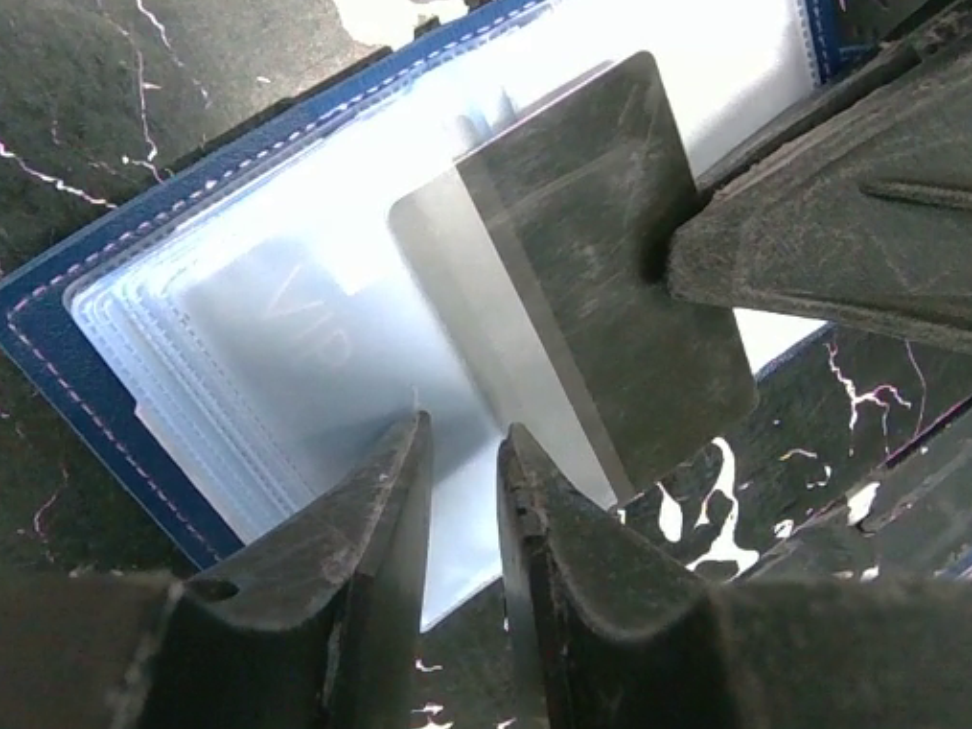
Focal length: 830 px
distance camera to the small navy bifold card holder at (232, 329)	5.3 inches
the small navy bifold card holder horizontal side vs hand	left
